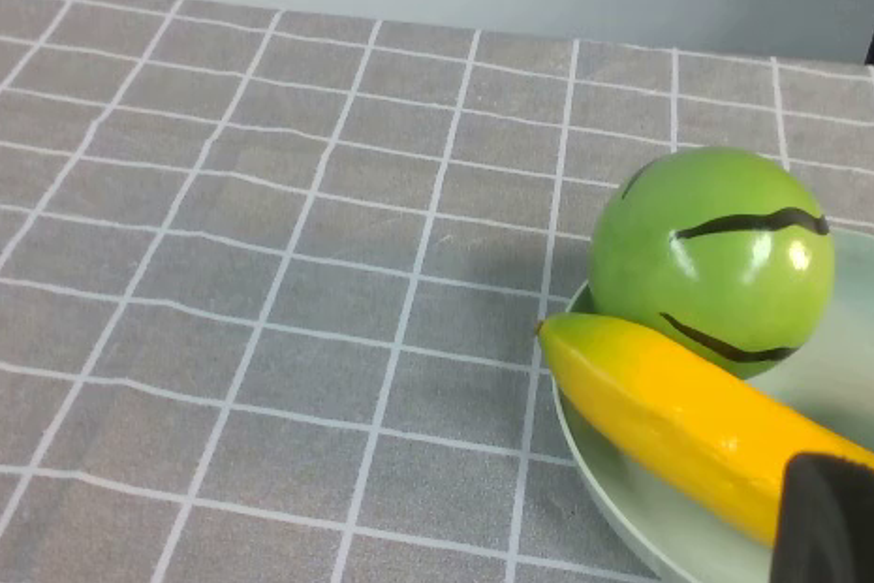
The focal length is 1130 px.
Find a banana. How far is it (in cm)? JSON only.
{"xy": [675, 412], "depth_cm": 33.2}
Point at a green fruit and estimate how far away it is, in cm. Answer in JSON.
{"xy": [713, 252], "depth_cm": 35.8}
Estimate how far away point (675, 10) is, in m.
0.787
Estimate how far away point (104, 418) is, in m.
0.379
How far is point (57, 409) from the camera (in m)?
0.382
